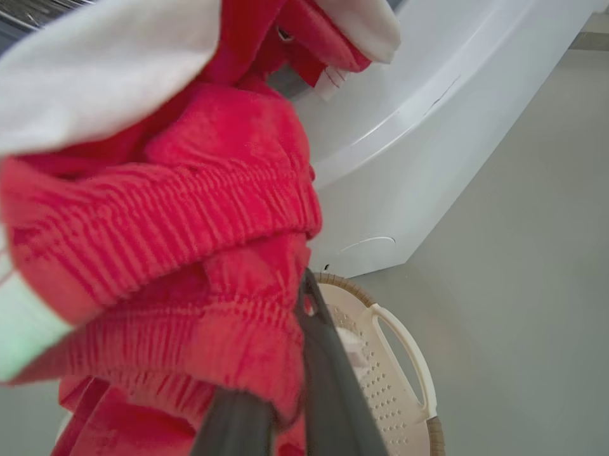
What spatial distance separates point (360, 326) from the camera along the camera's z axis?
0.300 metres

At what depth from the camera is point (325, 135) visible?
239 millimetres

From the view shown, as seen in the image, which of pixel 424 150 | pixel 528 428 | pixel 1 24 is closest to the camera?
pixel 1 24

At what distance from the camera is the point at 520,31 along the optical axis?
0.192 m

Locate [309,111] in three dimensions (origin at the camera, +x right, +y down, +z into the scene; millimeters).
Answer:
(4, -83, 220)

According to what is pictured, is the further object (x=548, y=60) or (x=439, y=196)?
(x=439, y=196)

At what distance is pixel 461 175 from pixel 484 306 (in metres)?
0.252

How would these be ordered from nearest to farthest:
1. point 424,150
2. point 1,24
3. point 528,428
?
point 1,24, point 424,150, point 528,428

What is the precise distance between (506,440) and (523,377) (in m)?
0.089

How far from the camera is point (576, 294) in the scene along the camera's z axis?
50.5 cm

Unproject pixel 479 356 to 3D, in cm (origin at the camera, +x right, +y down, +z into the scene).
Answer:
(24.0, 17.8, 43.1)

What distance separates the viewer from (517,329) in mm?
460

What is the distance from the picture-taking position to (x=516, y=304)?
1.588ft

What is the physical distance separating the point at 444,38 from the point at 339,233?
0.677 feet

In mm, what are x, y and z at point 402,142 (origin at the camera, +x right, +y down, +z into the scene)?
(78, -68, 247)

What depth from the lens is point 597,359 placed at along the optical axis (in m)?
0.444

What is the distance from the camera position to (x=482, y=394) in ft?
1.323

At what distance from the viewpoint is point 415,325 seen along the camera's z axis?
44.6 cm

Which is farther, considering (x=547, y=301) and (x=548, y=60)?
(x=547, y=301)

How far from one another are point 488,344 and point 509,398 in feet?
0.224

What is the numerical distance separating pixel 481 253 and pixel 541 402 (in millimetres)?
226

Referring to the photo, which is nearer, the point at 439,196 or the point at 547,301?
the point at 439,196

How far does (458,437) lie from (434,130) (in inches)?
14.21
